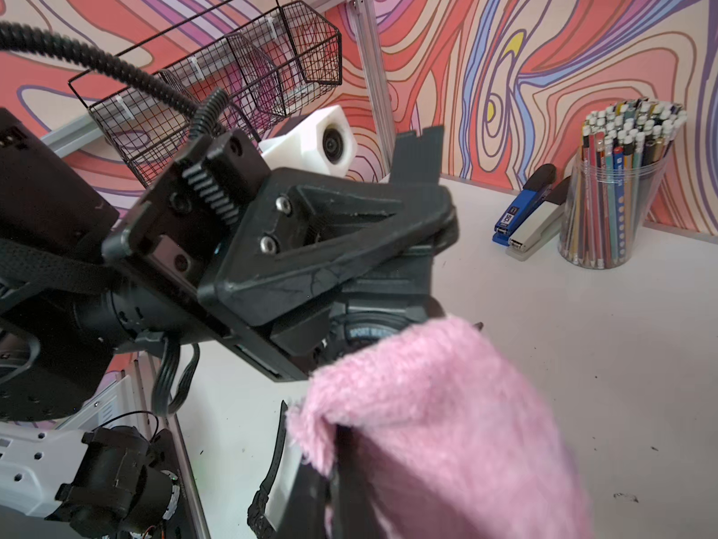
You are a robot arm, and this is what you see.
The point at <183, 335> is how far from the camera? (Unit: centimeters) 14.8cm.
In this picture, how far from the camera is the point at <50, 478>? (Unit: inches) 10.5in.
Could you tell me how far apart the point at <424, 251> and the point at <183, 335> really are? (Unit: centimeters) 12.5cm.
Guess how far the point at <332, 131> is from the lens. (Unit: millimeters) 195mm.
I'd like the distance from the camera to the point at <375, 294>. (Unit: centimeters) 11.2cm.
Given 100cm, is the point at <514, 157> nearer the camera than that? Yes.
